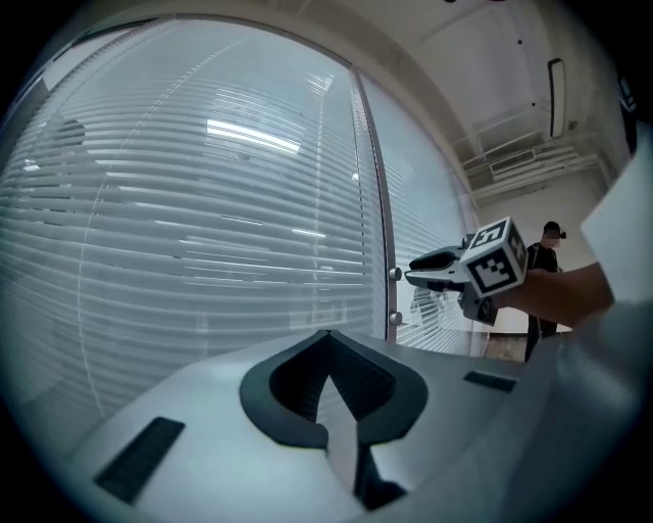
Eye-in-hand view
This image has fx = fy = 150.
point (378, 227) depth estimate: 0.34m
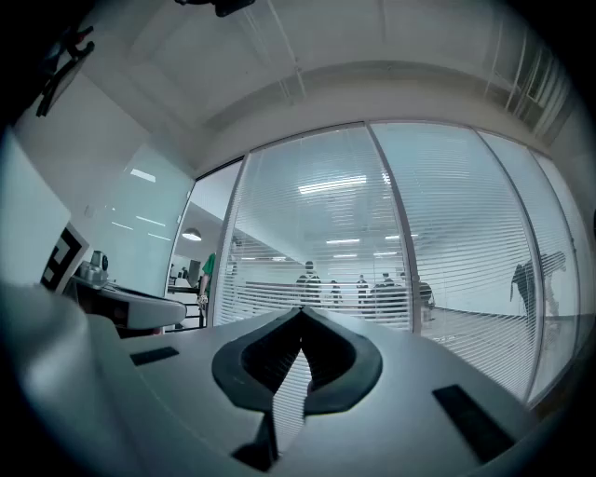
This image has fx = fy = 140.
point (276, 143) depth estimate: 1.06m
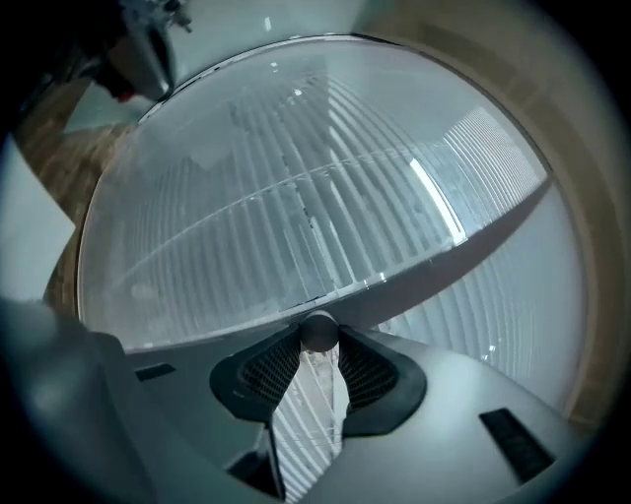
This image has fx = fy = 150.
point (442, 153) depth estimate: 0.16m
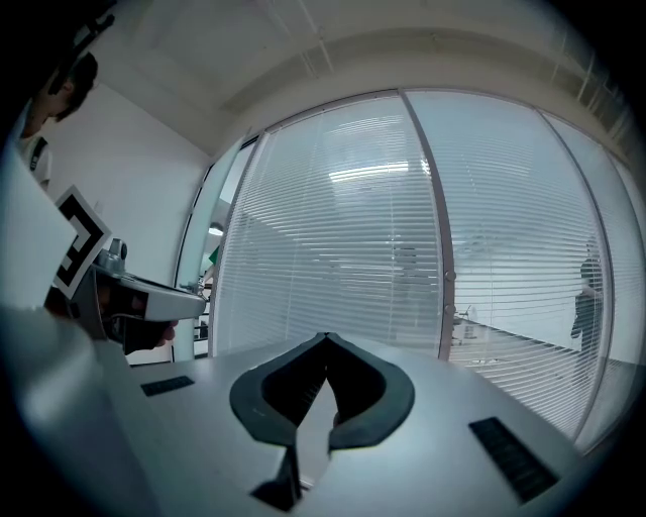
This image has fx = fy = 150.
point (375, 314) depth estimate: 0.45m
